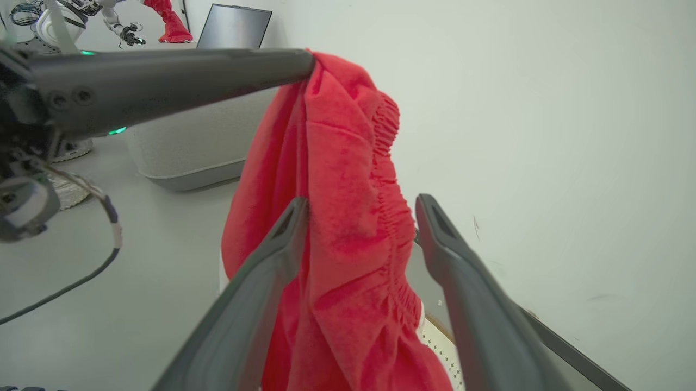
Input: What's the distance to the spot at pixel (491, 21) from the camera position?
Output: 14.8 in
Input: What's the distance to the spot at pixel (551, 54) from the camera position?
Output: 13.1 in
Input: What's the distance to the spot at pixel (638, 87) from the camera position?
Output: 10.9 in
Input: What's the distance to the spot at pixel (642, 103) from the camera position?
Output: 11.0 in
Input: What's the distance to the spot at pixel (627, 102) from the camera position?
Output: 11.4 in
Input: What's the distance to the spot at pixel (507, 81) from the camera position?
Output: 15.1 in
